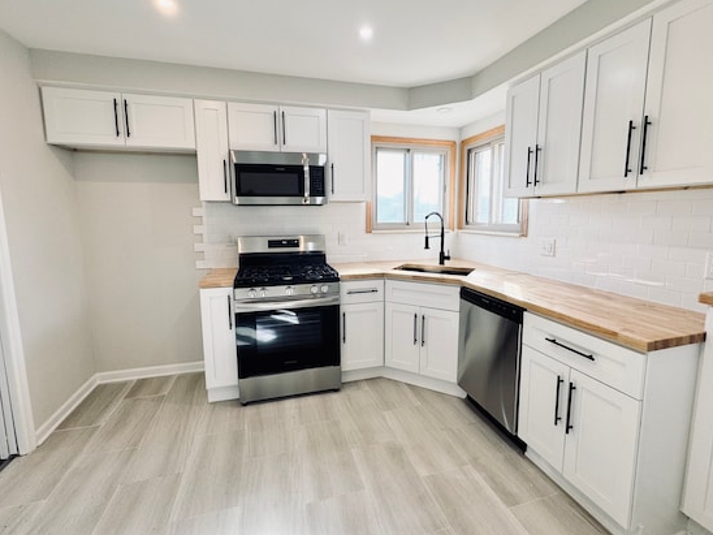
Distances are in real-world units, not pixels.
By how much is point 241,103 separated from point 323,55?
0.75 metres

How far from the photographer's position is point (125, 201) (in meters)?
2.81

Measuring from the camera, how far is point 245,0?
1695 millimetres

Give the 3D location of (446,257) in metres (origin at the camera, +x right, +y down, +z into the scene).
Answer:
(0.90, -0.11, 3.31)

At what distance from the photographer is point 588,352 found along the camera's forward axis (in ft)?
4.97

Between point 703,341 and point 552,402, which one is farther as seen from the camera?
point 552,402

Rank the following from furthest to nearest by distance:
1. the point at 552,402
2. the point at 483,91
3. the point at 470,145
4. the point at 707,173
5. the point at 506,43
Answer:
1. the point at 470,145
2. the point at 483,91
3. the point at 506,43
4. the point at 552,402
5. the point at 707,173

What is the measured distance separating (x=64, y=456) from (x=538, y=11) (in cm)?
371

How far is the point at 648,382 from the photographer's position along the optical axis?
1294mm

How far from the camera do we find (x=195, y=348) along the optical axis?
3129 millimetres

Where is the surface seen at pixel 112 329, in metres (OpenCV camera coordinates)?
(-2.09, 0.53, 2.95)

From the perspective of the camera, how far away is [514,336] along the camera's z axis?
1.96 metres

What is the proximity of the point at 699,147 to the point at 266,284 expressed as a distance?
2.41 meters

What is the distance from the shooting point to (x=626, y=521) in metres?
1.39

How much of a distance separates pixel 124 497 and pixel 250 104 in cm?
259

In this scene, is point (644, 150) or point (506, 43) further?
point (506, 43)

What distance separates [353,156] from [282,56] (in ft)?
3.02

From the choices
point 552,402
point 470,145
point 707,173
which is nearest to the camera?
point 707,173

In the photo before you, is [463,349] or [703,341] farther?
[463,349]

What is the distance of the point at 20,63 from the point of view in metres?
2.11

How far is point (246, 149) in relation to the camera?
8.64 feet

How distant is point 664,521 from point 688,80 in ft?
6.08

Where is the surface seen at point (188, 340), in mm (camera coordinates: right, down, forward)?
(-1520, 652, 3100)
